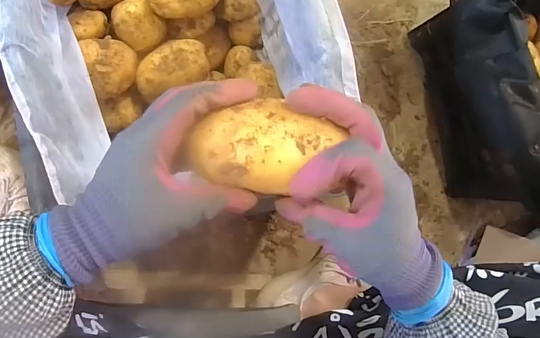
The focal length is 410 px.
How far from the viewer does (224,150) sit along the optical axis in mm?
250

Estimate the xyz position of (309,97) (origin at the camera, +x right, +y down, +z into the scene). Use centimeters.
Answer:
(2.7, -4.7, 26.6)

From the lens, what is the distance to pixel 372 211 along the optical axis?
252mm

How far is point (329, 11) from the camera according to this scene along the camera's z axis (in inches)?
16.36

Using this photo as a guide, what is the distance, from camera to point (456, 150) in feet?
2.346

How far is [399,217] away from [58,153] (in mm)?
328

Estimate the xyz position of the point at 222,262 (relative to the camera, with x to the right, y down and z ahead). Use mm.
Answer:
(-79, 159, 676)

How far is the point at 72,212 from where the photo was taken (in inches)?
9.33

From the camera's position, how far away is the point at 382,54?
0.721 m

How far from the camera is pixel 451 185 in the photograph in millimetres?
754

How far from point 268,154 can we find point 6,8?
1.064 feet

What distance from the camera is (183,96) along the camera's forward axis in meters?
0.246

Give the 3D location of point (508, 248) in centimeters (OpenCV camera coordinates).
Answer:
(42.7, 13.9, 62.4)

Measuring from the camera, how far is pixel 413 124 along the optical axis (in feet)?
2.453

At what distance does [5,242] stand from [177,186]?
11.9 centimetres
